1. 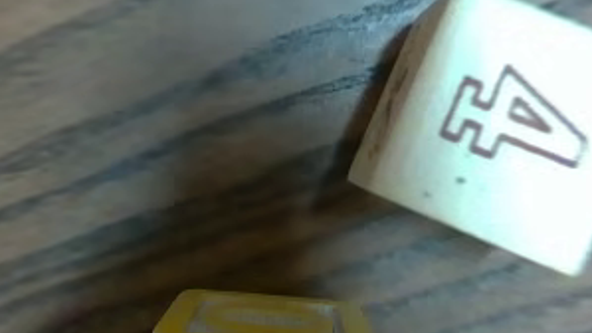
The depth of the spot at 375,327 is 5 inches.
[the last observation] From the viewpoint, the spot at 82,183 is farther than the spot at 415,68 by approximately 1 inch.
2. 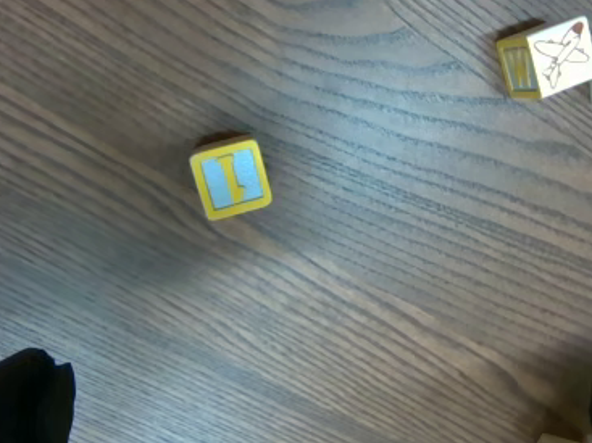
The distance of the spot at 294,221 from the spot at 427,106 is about 3 inches.
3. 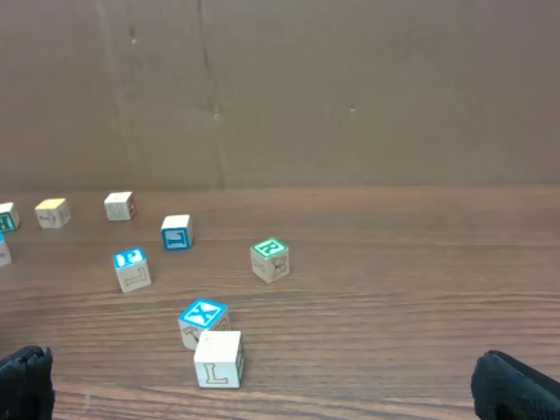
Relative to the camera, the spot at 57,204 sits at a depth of 22 inches.
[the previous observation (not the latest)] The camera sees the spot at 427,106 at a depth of 10 inches.
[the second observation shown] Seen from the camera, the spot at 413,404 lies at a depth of 12 inches.
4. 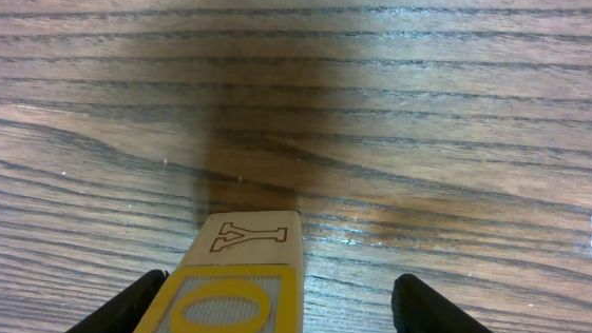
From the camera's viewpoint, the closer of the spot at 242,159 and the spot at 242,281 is the spot at 242,281.
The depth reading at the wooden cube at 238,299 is 3 inches.
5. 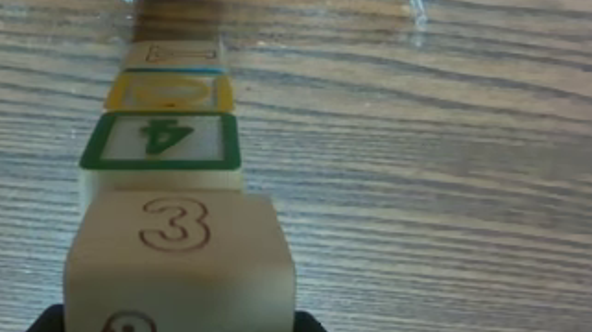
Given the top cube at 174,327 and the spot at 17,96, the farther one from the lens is the spot at 17,96.
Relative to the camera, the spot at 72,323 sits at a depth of 3 inches.
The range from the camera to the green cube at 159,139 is 4 inches.
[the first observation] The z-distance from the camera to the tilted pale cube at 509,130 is 3 inches.
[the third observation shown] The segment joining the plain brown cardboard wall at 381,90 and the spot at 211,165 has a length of 10 inches.
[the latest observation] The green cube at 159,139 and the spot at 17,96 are 4 inches apart.
